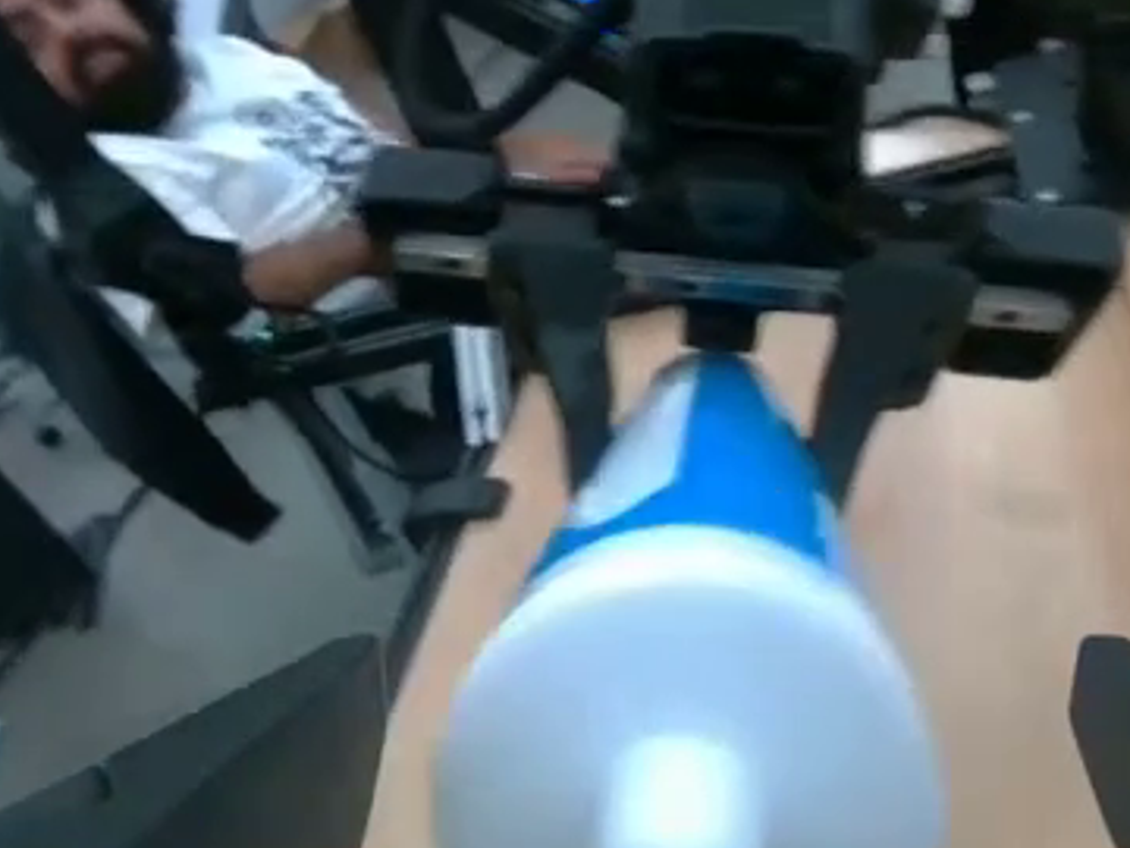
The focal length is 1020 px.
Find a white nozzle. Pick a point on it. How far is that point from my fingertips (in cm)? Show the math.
Where the fingertips would meet: at (736, 679), depth ≈ 10.9 cm
White nozzle: at (682, 818), depth ≈ 8.6 cm
Forward = object depth − fingertip depth = 8.6 − 10.9 = -2.3 cm
Right of the fingertips ≈ -0.7 cm
Down from the fingertips ≈ 0.8 cm
Total distance = √(forward² + right² + down²) = √((-2.3)² + (-0.7)² + 0.8²) = 2.5 cm
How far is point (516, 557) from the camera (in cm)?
49.5
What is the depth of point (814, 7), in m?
0.203
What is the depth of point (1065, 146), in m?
0.563
